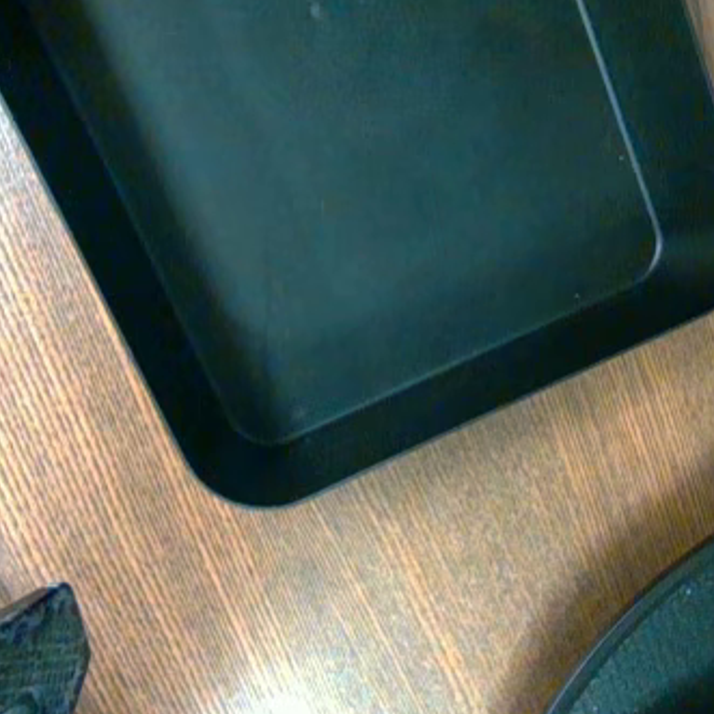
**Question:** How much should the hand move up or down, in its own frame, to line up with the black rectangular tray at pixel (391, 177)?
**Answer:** Just 1.1 in up.

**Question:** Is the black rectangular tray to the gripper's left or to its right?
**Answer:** Left, judging by the image.

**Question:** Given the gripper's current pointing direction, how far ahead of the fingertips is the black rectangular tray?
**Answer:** Around 6.7 in to go.

